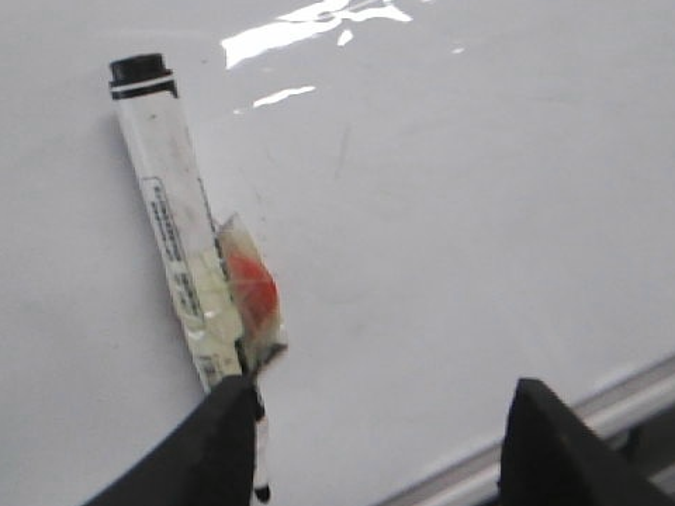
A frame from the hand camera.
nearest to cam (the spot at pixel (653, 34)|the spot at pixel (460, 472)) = The spot at pixel (653, 34).
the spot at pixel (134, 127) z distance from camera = 16 centimetres.
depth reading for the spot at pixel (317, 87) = 20 centimetres.
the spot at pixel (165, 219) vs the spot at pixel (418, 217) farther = The spot at pixel (418, 217).
